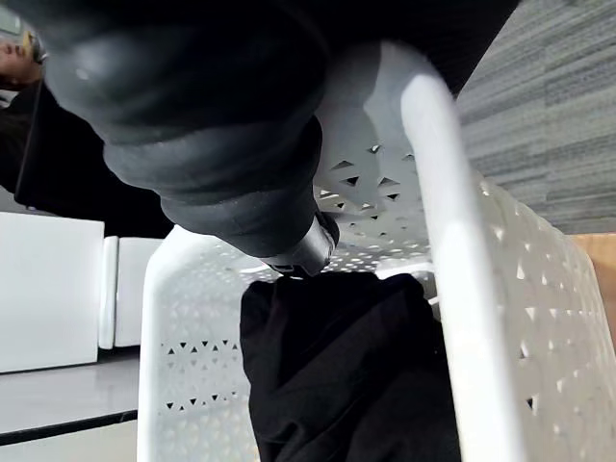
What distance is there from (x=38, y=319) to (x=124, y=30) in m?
0.456

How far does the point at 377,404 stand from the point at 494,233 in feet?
0.334

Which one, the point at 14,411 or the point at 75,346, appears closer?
the point at 14,411

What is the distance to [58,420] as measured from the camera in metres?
0.259

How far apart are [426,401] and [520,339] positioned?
0.082 m

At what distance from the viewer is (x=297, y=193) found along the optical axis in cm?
6.6

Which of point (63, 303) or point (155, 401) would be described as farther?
point (63, 303)

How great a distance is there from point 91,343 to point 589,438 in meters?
0.480

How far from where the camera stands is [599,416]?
0.286 feet

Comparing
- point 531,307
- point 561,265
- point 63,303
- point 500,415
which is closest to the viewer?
point 500,415

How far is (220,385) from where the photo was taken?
0.751ft

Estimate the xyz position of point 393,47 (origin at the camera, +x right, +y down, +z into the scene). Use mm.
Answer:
(19, -40, 59)

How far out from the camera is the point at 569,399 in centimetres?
7.0

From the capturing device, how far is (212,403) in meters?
0.222

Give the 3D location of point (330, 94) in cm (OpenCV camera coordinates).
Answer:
(0.7, -3.3, 6.6)

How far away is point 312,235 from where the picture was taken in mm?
98

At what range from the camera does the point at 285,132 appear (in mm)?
53

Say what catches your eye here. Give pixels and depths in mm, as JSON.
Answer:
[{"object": "black garment", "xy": [346, 374], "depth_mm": 141}]
